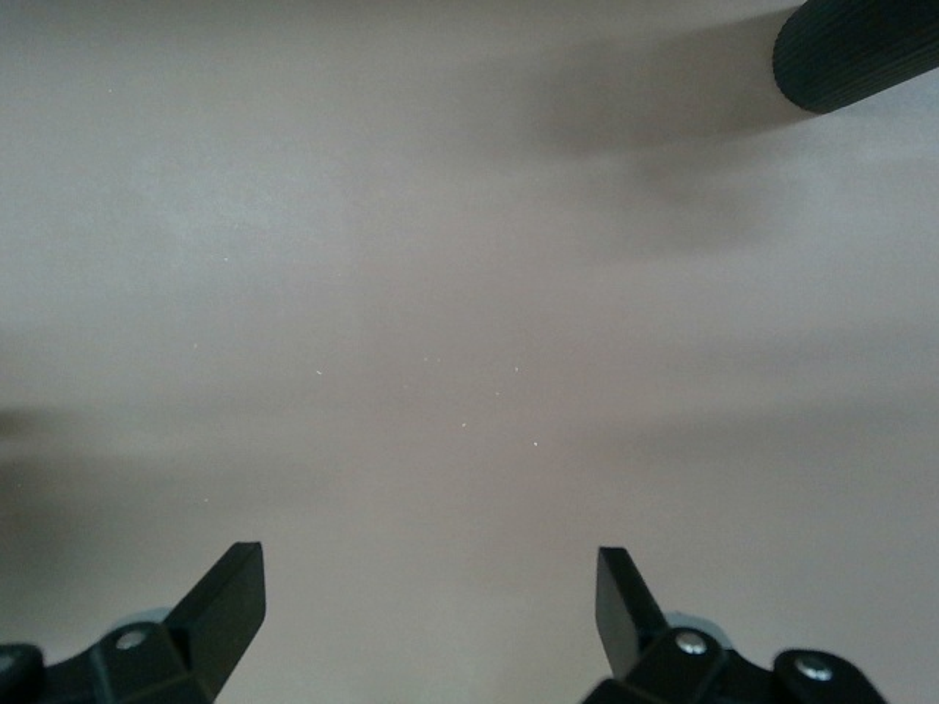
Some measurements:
measured depth of the black ribbed cylinder at (859, 50):
38 cm
left-right and up-down from the gripper axis to the black ribbed cylinder at (859, 50):
right by 28 cm and up by 24 cm
